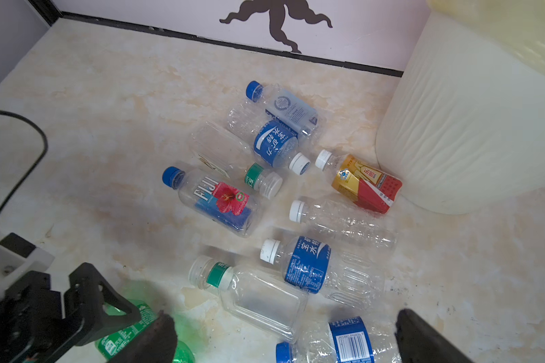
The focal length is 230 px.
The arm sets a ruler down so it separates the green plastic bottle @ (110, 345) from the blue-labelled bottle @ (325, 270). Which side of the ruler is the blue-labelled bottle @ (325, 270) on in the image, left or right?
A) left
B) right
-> B)
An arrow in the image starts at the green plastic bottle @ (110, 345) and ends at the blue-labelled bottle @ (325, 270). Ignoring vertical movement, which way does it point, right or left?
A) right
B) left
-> A)
